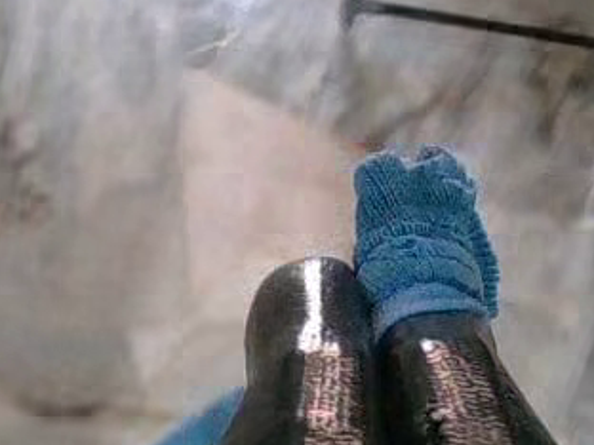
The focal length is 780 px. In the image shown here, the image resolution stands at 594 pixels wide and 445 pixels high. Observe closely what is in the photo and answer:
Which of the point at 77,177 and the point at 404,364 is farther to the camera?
the point at 77,177

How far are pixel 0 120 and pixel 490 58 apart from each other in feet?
2.249

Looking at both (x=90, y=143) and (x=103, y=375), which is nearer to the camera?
(x=103, y=375)

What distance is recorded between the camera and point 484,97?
1092mm

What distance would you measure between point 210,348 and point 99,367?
0.119m

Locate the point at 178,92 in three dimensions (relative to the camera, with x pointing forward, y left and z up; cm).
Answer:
(103.7, 15.9, 17.3)

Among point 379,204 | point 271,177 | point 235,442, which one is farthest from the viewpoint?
point 271,177

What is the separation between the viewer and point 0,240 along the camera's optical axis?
889 mm

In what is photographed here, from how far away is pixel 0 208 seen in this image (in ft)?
2.987

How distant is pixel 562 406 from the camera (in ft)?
2.779

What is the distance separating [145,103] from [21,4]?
254mm

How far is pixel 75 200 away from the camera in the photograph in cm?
92.6

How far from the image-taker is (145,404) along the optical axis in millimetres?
803

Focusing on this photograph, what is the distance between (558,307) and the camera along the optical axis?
914mm

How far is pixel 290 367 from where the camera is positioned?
0.239 feet

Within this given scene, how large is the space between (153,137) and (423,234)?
0.925 meters

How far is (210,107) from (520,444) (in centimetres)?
98.9

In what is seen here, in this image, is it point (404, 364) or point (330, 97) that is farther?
point (330, 97)

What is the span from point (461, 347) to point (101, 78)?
40.20 inches

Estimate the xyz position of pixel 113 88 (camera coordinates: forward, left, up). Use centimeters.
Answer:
(102.9, 24.3, 17.7)

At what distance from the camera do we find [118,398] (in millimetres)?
804

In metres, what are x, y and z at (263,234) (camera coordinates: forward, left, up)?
(0.925, 0.041, -0.015)

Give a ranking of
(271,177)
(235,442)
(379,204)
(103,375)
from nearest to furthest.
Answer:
(235,442) < (379,204) < (103,375) < (271,177)
